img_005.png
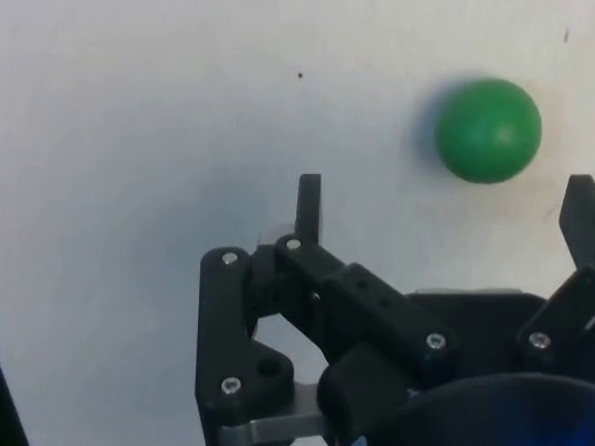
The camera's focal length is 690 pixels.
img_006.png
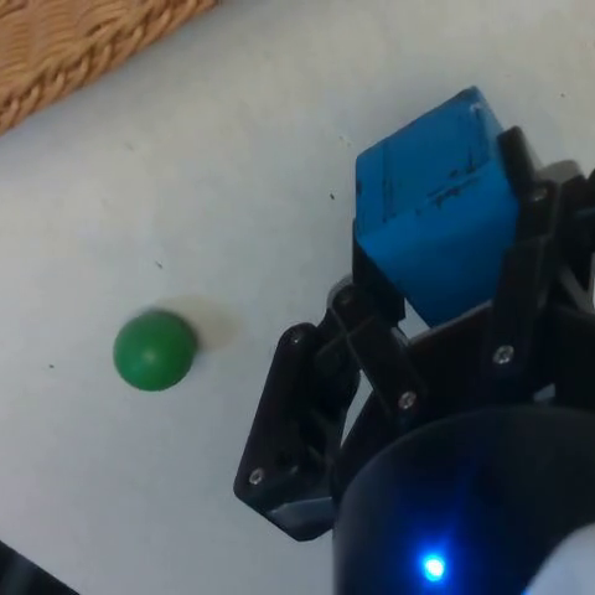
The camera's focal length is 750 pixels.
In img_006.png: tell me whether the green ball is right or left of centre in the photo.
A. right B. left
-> B
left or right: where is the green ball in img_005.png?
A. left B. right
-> B
